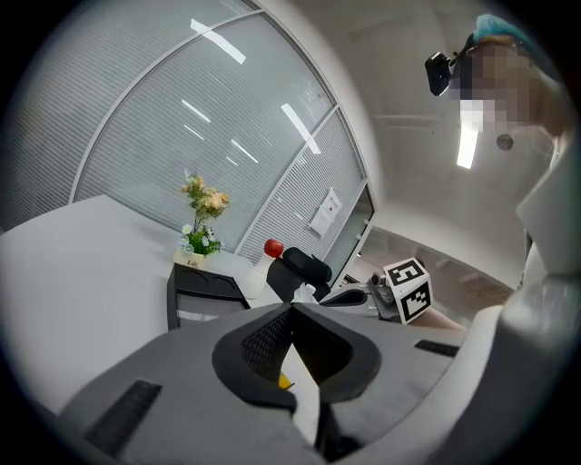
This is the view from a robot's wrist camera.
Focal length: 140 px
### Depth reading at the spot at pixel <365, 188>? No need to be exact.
Close to 195cm.

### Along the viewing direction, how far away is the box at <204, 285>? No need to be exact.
Depth: 32cm.

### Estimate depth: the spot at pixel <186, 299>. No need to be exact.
Its depth is about 25cm.

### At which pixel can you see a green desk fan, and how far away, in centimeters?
This image doesn't seem to have a green desk fan in it.

